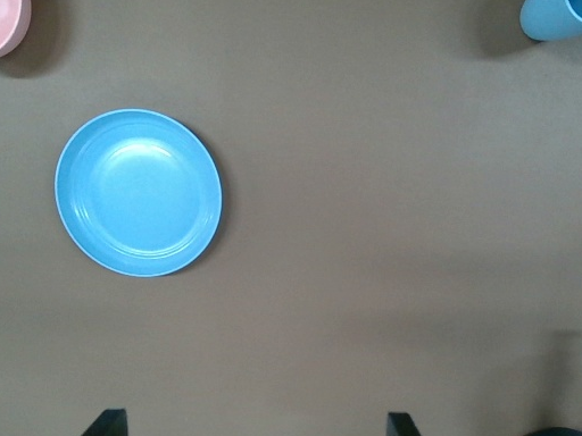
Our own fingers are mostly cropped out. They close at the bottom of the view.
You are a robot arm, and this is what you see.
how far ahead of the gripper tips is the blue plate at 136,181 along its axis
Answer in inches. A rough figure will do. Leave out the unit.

15

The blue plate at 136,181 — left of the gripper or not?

Yep

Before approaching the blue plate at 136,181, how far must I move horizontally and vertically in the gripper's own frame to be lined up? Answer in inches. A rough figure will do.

7 to the left; 5 up

